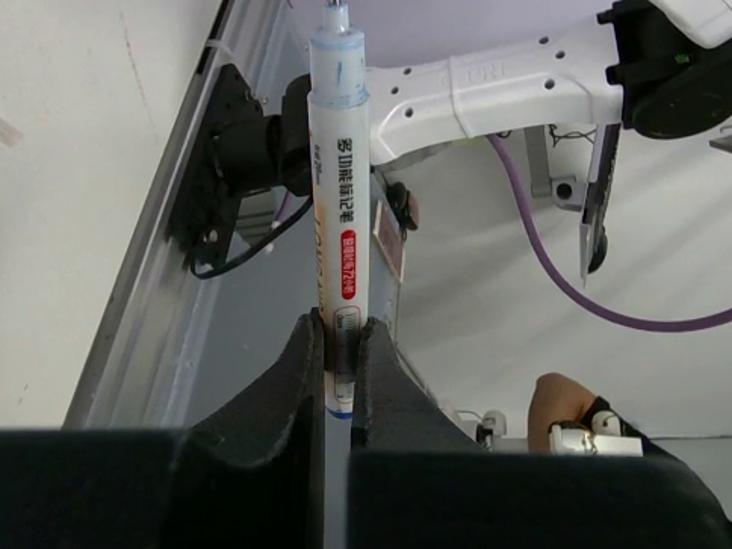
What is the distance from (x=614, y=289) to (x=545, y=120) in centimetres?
111.2

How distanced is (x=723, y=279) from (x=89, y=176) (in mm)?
1383

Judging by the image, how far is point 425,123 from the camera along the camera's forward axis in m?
0.438

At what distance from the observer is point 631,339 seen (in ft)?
5.331

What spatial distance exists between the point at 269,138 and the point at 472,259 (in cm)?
92.4

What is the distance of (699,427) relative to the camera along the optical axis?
2.191m

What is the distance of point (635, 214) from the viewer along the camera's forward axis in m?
1.167

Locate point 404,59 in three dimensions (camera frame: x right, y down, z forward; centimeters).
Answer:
(5.2, -28.7, 78.3)

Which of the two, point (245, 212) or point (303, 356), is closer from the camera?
point (303, 356)

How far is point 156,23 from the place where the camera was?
0.481 m

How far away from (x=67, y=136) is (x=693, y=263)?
51.23 inches

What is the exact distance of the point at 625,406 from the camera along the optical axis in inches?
81.34

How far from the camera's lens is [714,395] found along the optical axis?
75.51 inches

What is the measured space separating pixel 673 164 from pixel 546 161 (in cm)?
31.5

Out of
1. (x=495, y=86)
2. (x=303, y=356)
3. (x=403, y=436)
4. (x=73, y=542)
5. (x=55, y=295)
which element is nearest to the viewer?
(x=73, y=542)

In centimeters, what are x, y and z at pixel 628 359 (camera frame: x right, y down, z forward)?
(77.5, 25.0, 173.7)

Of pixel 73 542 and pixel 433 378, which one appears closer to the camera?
pixel 73 542

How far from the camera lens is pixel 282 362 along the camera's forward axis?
0.109 meters

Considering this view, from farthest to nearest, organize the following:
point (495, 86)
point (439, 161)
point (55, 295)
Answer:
point (439, 161) > point (495, 86) > point (55, 295)

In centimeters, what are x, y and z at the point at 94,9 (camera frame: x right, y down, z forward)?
(-19.3, -18.8, 41.5)

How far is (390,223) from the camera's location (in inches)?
40.42

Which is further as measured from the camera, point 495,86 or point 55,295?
point 495,86

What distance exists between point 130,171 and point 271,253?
20.5 cm
